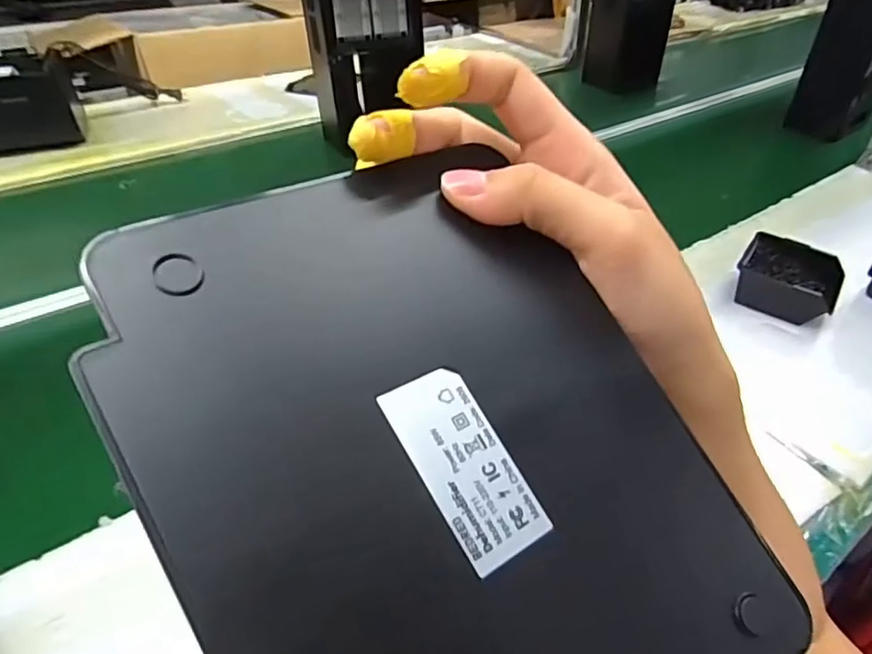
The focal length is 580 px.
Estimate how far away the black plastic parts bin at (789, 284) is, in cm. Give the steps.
Opposite edges: (738, 261), (838, 297)
True size ≈ 15.0 cm
Apparent size = √((838 − 738)² + (297 − 261)²) = 106 px
Depth = focal length × true size ÷ apparent size = 580 × 15.0 ÷ 106 = 82.1 cm
